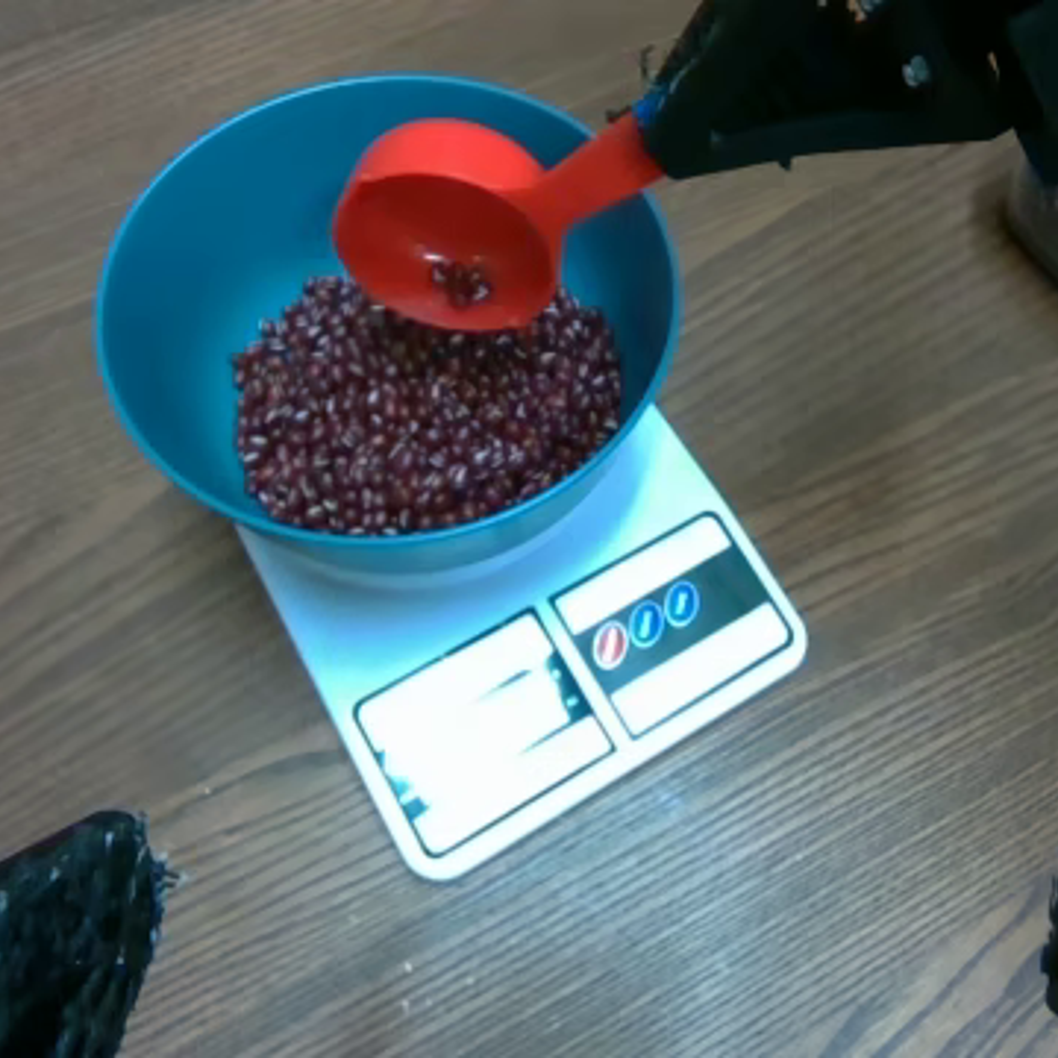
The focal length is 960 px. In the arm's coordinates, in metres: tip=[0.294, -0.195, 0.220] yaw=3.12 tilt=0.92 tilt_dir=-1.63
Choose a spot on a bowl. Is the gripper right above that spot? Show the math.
Bowl: pixel (224, 236)
Where the gripper would land: (575, 961)
Error right in the image ≈ -0.125 m
Error up in the image ≈ 0.212 m
Image right, in the arm's axes = (cos(yaw), sin(yaw)) = (cos(3.12), sin(3.12)) = (-1.000, 0.022)
Image up, in the arm's axes = (-sin(yaw), cos(yaw)) = (-0.022, -1.000)
Move = error right * image right + error up * image up = -0.125 * (-1.000, 0.022) + 0.212 * (-0.022, -1.000) = (0.120, -0.215) m
Goal = tip + move = (0.294, -0.195) + (0.120, -0.215) = (0.414, -0.410) m
Distance to move = sqrt(0.120^2 + (-0.215)^2) = 0.246 m
Lined up (within 0.02 m)? 0.246 >= 0.02, so no
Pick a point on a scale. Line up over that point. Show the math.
Scale: pixel (524, 671)
Where the gripper would land: (575, 961)
Error right in the image ≈ -0.020 m
Error up in the image ≈ 0.087 m
Image right, in the arm's axes = (cos(yaw), sin(yaw)) = (cos(3.12), sin(3.12)) = (-1.000, 0.022)
Image up, in the arm's axes = (-sin(yaw), cos(yaw)) = (-0.022, -1.000)
Move = error right * image right + error up * image up = -0.020 * (-1.000, 0.022) + 0.087 * (-0.022, -1.000) = (0.018, -0.087) m
Goal = tip + move = (0.294, -0.195) + (0.018, -0.087) = (0.312, -0.282) m
Distance to move = sqrt(0.018^2 + (-0.087)^2) = 0.089 m
Lined up before the move (within 0.02 m)? 0.089 >= 0.02, so no
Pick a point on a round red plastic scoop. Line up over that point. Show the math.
Round red plastic scoop: pixel (454, 201)
Where the gripper would land: (575, 961)
Error right in the image ≈ -0.042 m
Error up in the image ≈ 0.180 m
Image right, in the arm's axes = (cos(yaw), sin(yaw)) = (cos(3.12), sin(3.12)) = (-1.000, 0.022)
Image up, in the arm's axes = (-sin(yaw), cos(yaw)) = (-0.022, -1.000)
Move = error right * image right + error up * image up = -0.042 * (-1.000, 0.022) + 0.180 * (-0.022, -1.000) = (0.038, -0.181) m
Goal = tip + move = (0.294, -0.195) + (0.038, -0.181) = (0.332, -0.376) m
Distance to move = sqrt(0.038^2 + (-0.181)^2) = 0.185 m
Lined up before the move (within 0.02 m)? 0.185 >= 0.02, so no
